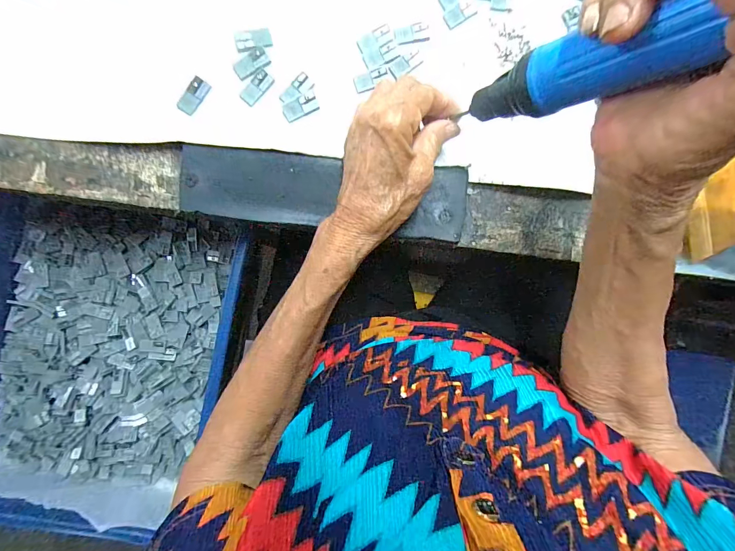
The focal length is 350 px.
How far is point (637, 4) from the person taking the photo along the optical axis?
0.12 m

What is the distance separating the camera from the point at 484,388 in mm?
250

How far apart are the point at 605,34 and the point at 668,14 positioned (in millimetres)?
20

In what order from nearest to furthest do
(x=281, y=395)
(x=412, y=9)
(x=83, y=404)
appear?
(x=281, y=395)
(x=412, y=9)
(x=83, y=404)

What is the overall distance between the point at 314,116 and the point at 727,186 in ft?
1.14

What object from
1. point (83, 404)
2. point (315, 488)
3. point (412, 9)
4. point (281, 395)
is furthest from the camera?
point (83, 404)

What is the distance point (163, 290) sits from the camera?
1.364 feet

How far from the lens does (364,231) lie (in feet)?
0.73

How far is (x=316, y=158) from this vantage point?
26.1cm

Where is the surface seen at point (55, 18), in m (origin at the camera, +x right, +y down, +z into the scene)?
(-0.239, -0.197, 0.270)

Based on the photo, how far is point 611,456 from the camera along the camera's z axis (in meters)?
0.22

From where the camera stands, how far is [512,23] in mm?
281

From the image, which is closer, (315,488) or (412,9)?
(315,488)

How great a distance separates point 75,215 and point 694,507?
23.03 inches

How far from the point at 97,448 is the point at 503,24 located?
616 mm

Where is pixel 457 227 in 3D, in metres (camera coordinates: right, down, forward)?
(0.070, -0.038, 0.273)

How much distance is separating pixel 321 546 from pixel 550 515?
0.364ft

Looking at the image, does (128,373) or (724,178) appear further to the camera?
(128,373)

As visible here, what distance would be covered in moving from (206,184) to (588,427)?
0.32 m

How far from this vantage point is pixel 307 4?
0.27 meters

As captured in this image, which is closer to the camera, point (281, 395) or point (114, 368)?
point (281, 395)

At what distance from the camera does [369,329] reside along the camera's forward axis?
0.33 metres

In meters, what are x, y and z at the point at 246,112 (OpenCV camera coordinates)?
(-0.092, -0.124, 0.268)
